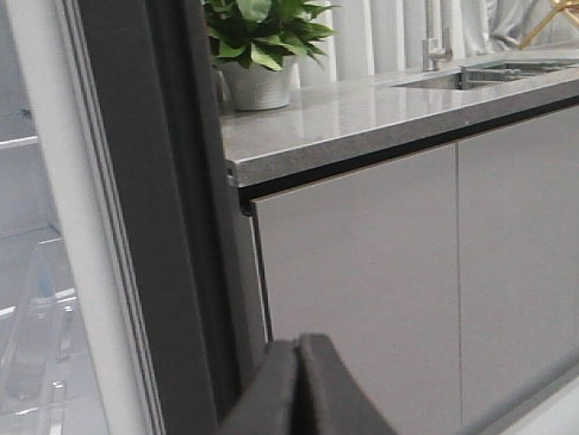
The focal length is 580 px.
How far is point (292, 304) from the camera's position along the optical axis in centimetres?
103.4

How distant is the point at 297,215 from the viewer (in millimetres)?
990

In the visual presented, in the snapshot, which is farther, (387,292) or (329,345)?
(387,292)

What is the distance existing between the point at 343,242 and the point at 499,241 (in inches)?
16.88

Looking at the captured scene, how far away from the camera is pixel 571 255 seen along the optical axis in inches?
57.65

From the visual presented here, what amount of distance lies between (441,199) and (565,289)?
21.30 inches

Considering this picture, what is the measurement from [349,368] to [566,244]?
68.7 centimetres

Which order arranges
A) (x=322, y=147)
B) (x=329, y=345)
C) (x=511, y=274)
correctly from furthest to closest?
(x=511, y=274), (x=322, y=147), (x=329, y=345)

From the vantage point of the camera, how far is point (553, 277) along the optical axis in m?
1.436

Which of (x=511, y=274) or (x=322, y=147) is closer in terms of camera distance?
(x=322, y=147)

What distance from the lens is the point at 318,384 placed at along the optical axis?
0.092 metres

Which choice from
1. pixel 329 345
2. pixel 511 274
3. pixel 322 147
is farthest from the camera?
pixel 511 274

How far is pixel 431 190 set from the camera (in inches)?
45.29

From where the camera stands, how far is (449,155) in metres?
1.151

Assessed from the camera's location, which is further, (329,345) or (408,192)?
(408,192)

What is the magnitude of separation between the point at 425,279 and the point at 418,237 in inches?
3.75

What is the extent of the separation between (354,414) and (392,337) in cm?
112.8

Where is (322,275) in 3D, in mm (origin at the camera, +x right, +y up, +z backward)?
(60, -106, -1058)

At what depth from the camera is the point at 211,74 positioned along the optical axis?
246 millimetres

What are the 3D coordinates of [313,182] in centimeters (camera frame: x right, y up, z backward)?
(4.2, 5.9, -99.7)

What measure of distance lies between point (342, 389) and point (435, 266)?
1.147m

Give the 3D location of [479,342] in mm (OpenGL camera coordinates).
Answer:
(428, -282, -1313)

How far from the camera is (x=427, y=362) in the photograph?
123.2 centimetres
